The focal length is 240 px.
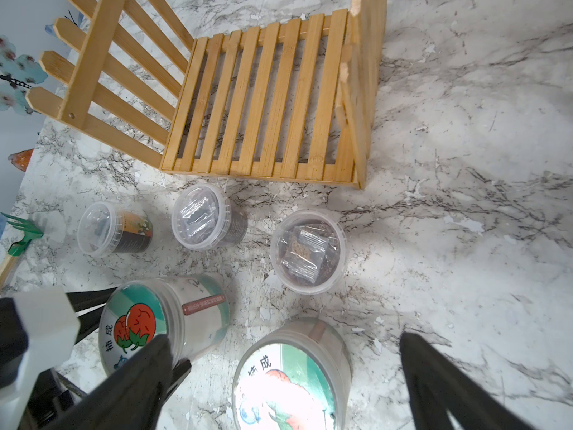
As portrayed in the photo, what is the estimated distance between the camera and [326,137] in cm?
27.4

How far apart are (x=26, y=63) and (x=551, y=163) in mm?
932

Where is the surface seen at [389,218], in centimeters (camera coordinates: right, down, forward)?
(10.8, 0.4, 25.5)

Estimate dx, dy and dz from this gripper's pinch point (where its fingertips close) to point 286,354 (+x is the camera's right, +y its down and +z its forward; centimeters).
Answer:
(0.2, 4.5, 8.1)

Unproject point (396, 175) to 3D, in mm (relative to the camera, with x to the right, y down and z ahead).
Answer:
(118, -40, 262)

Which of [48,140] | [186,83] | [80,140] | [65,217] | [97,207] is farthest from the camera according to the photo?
[48,140]

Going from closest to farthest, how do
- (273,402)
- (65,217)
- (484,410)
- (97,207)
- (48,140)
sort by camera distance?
1. (484,410)
2. (273,402)
3. (97,207)
4. (65,217)
5. (48,140)

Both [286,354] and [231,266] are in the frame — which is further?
[231,266]

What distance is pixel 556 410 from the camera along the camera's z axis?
0.623 feet

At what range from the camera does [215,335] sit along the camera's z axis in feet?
0.781

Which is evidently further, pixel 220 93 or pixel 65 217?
pixel 65 217

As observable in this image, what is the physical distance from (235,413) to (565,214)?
1.024 feet

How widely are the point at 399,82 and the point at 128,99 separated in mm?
462

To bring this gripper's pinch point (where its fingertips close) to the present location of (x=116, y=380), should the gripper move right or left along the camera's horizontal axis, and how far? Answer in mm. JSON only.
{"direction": "left", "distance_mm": 49}

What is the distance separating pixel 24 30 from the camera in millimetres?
520

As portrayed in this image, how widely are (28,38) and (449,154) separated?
863mm

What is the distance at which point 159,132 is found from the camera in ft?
1.128

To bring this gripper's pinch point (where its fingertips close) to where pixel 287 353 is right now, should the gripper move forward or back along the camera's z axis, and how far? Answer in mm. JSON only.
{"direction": "forward", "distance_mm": 81}

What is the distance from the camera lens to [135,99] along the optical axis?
1.424ft

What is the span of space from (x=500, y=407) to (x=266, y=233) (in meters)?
0.249

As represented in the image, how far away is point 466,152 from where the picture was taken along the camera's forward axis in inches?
9.64

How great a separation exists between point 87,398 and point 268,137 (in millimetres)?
274

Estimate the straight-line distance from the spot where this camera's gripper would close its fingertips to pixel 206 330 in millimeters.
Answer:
153

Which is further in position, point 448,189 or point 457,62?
point 457,62

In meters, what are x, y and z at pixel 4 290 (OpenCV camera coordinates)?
(-0.542, 0.134, 0.445)

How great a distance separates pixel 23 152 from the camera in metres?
0.549

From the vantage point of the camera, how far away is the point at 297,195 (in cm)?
29.4
